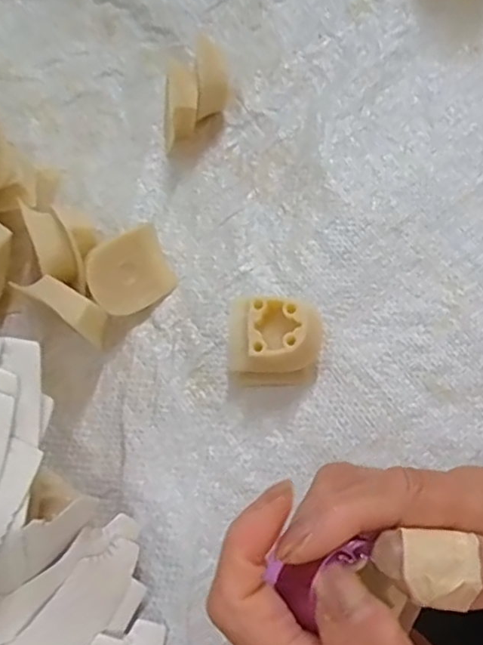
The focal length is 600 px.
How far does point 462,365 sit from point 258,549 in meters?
0.180

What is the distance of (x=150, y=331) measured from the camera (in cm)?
33.6

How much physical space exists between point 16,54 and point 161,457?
11.22 inches

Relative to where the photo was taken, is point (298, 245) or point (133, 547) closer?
point (133, 547)

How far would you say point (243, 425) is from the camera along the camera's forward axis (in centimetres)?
31.1

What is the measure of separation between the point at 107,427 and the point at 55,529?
0.078 meters

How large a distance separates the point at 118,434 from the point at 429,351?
16.8 cm

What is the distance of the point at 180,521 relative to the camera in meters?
0.294

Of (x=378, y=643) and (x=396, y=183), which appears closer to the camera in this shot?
(x=378, y=643)

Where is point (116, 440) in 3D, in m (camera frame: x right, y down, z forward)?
(-0.062, 0.062, 0.316)

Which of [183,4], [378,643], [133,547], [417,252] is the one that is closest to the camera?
[378,643]

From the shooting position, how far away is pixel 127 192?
0.378m

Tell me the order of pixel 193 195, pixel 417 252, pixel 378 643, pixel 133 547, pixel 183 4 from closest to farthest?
pixel 378 643 < pixel 133 547 < pixel 417 252 < pixel 193 195 < pixel 183 4

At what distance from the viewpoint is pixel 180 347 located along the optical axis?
332mm

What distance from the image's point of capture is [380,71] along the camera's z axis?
1.263 ft

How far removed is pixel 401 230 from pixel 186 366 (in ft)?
0.470

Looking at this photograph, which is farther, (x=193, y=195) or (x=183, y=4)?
(x=183, y=4)

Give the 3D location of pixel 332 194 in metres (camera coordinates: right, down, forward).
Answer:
(0.055, -0.073, 0.355)

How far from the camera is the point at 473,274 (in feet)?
1.059

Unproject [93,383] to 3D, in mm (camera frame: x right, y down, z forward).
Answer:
(-76, 34, 334)

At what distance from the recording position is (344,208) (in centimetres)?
35.0

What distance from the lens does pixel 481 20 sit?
1.284ft

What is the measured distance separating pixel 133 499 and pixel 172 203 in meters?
0.171
